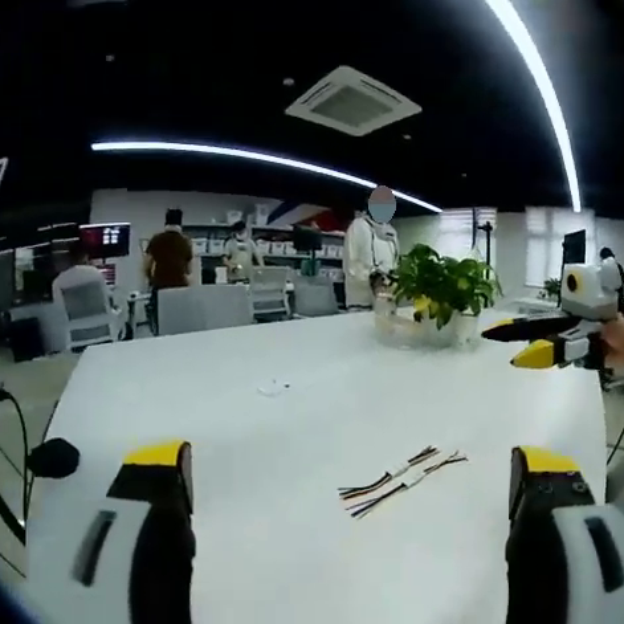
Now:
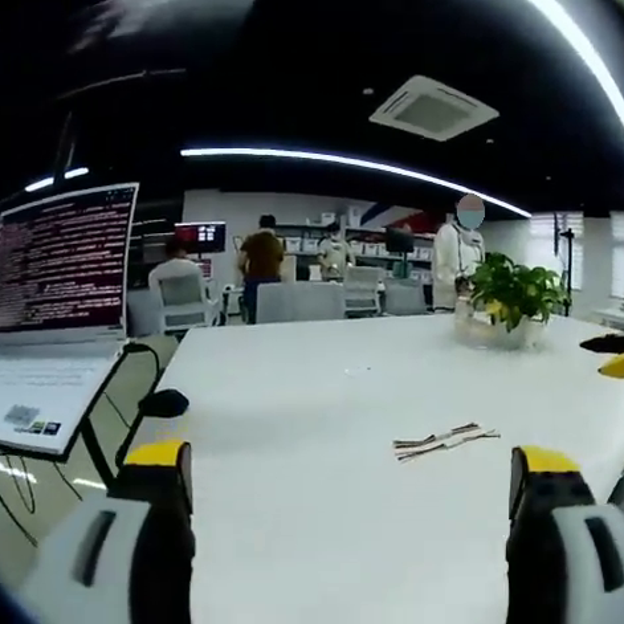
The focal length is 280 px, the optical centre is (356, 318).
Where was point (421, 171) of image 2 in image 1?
[335, 168]
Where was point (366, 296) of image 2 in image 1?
[274, 297]
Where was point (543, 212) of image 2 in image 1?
[455, 208]
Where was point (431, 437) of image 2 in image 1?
[386, 477]
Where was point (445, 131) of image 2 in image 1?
[364, 126]
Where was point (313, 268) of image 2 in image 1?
[219, 270]
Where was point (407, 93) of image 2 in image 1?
[329, 84]
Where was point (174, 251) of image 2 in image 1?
[78, 256]
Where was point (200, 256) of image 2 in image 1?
[104, 261]
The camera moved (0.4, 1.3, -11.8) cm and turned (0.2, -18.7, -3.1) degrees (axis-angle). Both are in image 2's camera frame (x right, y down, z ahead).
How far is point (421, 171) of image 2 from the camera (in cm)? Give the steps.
Match in image 1: (335, 168)
Lens distortion: too large to triangulate
Depth by eye: about 418.0 cm
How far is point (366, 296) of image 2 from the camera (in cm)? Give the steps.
Match in image 1: (274, 297)
Lens distortion: small
With the camera's turn undone = (274, 297) rotated by (-0.2, 18.7, 3.1) degrees = (369, 297)
Parallax in x = 369 - 366 = 3 px, too small to triangulate
Depth by eye: about 334.1 cm
